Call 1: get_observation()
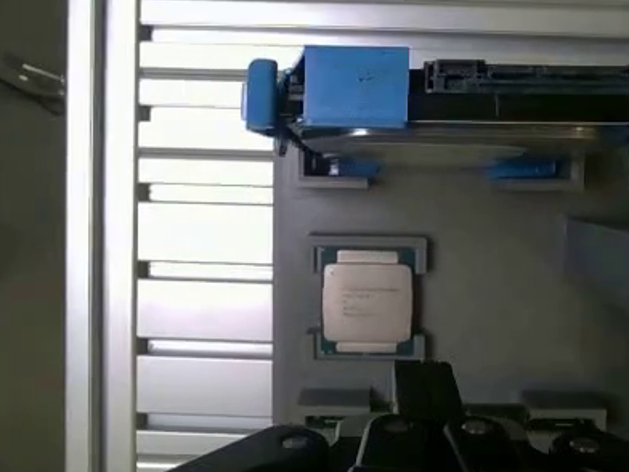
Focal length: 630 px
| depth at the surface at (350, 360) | 31 centimeters |
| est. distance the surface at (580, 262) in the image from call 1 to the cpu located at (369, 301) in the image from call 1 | 10 centimeters |
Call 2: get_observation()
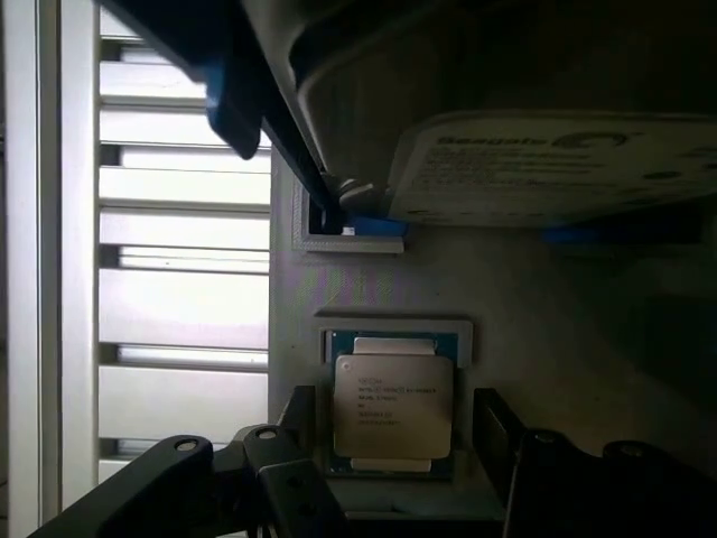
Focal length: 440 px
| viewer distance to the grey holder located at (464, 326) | 16 centimeters |
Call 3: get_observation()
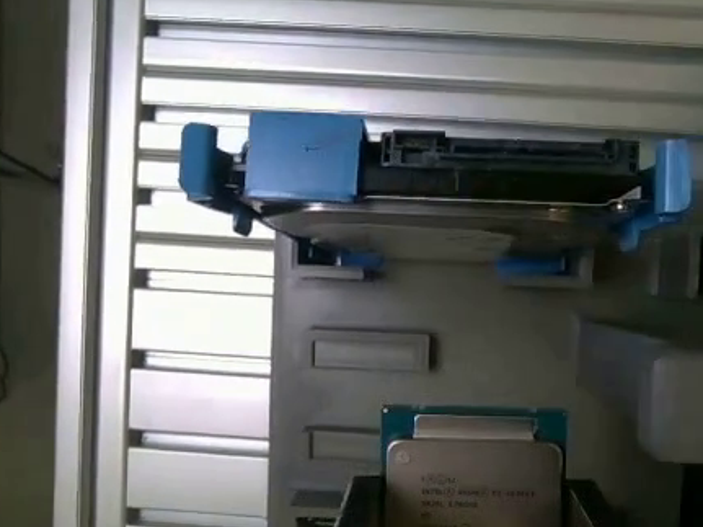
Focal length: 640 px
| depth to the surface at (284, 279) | 31 centimeters |
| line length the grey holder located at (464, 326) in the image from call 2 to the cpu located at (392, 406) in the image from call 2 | 4 centimeters |
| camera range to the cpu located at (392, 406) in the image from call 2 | 16 centimeters |
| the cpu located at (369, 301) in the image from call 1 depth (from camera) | 30 centimeters |
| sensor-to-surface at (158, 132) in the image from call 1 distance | 32 centimeters |
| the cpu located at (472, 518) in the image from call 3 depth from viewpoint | 13 centimeters |
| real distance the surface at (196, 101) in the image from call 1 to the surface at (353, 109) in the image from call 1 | 18 centimeters |
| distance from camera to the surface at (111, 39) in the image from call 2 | 17 centimeters |
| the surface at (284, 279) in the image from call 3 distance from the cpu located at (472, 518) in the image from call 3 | 19 centimeters |
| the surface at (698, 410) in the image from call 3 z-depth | 15 centimeters |
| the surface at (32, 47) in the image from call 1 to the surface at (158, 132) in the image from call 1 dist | 95 centimeters |
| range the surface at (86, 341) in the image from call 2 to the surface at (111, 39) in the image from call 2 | 12 centimeters |
